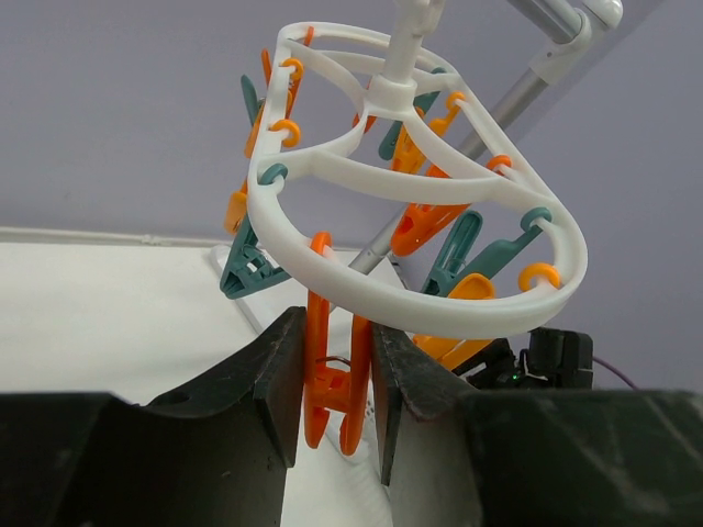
pixel <400, 38> to pixel <193, 21> dist (millimeters): 306
pixel <193, 21> camera depth (millimeters): 409
distance from camera to pixel <208, 164> (millimeters): 564
how much farther pixel <680, 195> is than pixel <35, 224> (millimeters): 111
lens-to-pixel <297, 320> distance (millimeters): 130
